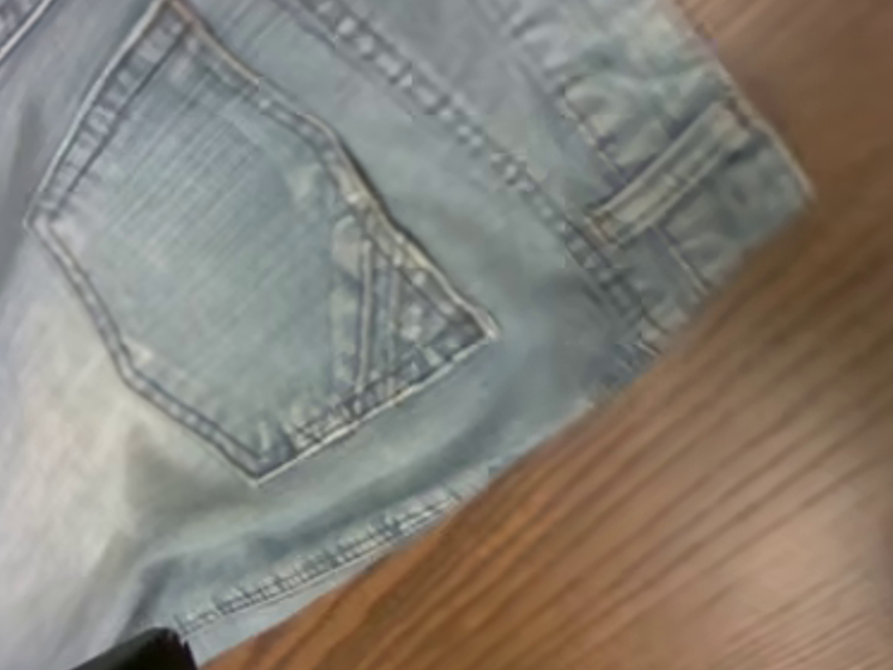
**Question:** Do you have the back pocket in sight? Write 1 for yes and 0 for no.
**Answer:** 1

